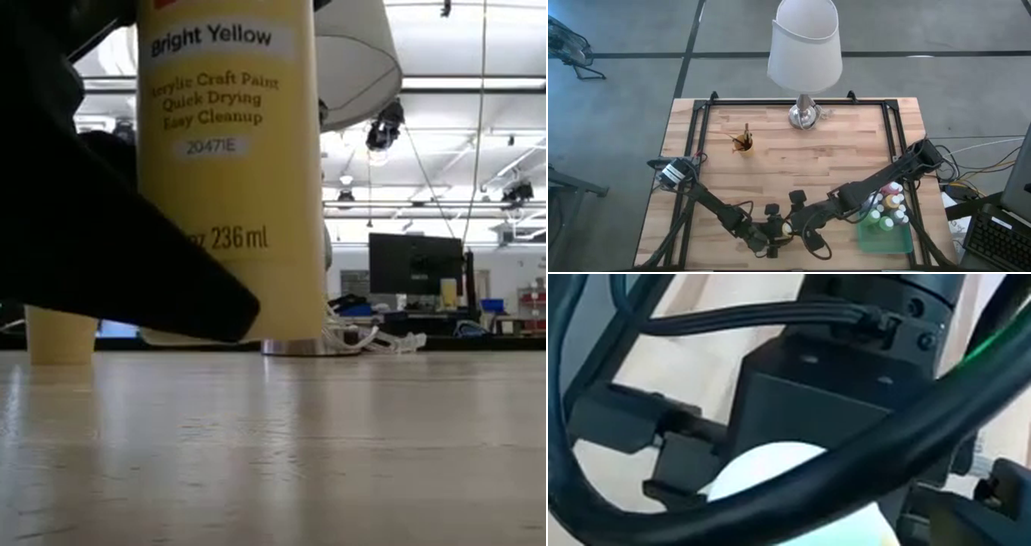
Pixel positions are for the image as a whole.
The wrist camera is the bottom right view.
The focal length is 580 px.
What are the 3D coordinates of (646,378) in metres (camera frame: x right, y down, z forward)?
(-0.079, -0.018, 0.321)

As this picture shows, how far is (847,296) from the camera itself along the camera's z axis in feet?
0.610

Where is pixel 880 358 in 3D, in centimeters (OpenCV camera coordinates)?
(2.6, -1.5, 16.7)

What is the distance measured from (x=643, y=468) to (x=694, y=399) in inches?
1.88

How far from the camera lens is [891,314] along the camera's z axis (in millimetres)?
179

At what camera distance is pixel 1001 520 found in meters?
0.092

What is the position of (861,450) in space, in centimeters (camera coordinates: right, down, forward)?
(0.8, 0.5, 6.7)

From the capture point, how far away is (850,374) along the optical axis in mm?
153

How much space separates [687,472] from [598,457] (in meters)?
0.118

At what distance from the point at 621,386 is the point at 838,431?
0.095 m

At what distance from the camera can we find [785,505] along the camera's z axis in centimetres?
6.9

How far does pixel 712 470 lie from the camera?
195 mm

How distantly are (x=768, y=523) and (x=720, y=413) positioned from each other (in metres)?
0.244

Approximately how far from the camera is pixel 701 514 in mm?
74

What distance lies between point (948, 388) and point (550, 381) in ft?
0.223

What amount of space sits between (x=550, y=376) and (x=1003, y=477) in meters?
0.147

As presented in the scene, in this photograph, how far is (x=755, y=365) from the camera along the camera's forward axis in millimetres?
150

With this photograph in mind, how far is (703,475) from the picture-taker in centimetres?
19.5
